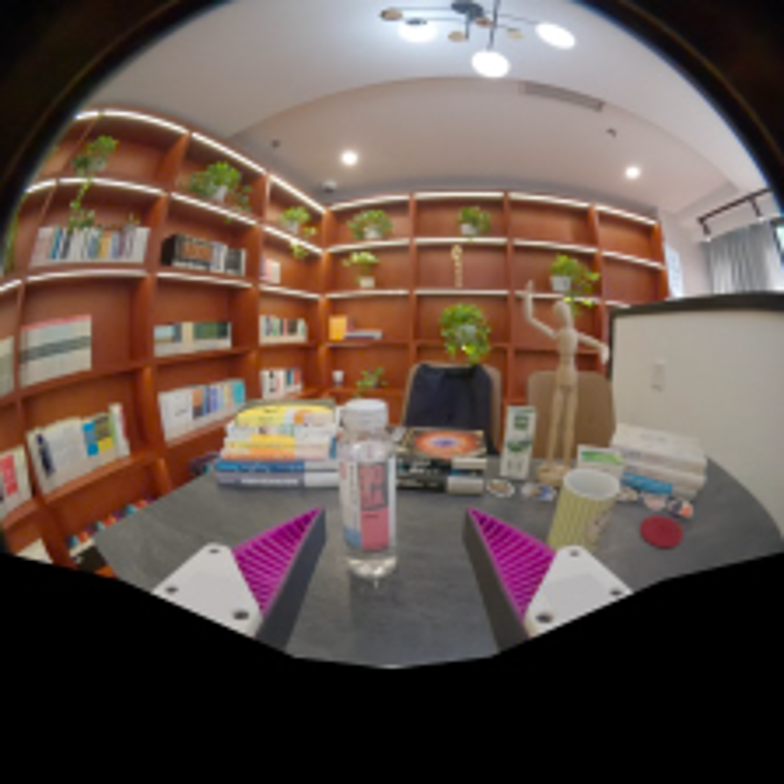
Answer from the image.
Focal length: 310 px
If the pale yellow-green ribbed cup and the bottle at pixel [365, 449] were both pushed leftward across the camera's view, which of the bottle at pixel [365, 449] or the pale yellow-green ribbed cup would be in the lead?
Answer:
the bottle
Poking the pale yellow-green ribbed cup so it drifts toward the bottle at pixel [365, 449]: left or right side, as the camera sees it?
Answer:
right
